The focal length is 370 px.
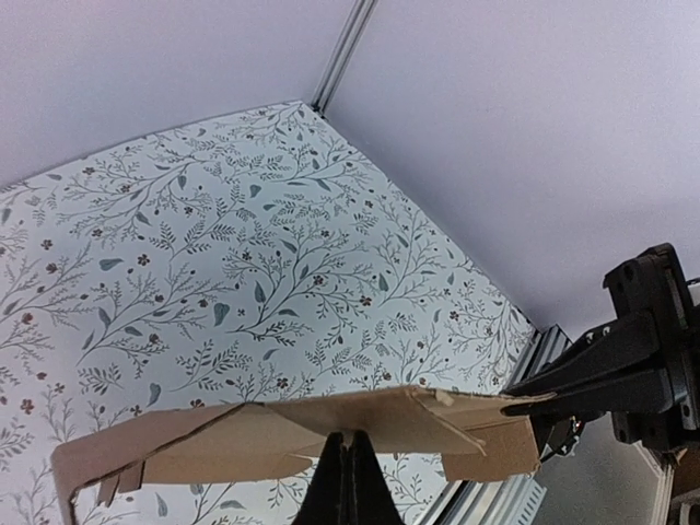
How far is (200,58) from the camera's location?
524 mm

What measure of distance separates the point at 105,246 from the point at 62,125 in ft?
0.675

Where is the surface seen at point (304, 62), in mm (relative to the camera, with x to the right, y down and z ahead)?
(-89, -408, 711)

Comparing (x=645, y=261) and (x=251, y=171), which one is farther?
(x=251, y=171)

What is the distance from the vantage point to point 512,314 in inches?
25.90

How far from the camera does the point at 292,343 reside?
17.94 inches

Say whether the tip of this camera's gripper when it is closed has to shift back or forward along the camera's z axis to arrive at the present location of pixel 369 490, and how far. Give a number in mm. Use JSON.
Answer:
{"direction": "back", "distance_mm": 27}

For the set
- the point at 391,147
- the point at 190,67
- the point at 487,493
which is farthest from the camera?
the point at 391,147

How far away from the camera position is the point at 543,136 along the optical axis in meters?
0.571

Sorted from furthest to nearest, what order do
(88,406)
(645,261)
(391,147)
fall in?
(391,147) → (88,406) → (645,261)

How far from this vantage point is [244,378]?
0.405m

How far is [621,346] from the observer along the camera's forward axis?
0.130 meters

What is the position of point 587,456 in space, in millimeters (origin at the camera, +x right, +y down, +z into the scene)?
(444, 368, 520)

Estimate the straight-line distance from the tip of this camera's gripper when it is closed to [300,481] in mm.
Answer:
332

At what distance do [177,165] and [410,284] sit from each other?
0.426m

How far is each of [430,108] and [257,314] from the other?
51.7 cm

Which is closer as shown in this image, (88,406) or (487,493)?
(88,406)

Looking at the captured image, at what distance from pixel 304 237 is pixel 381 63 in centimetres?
43.2

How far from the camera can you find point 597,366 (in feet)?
0.438

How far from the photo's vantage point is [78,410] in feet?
0.988

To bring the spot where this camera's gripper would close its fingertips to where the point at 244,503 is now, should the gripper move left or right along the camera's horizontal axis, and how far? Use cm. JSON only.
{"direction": "left", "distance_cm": 10.7}

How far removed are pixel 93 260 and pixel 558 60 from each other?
761mm

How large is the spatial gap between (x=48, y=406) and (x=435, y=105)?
780 mm

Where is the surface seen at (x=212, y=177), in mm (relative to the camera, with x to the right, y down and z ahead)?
(-215, -127, 563)

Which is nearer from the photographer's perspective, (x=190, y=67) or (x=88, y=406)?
(x=88, y=406)

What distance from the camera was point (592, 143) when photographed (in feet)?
1.697

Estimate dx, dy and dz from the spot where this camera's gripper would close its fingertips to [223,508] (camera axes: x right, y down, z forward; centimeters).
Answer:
(-12.7, 20.5, 21.7)
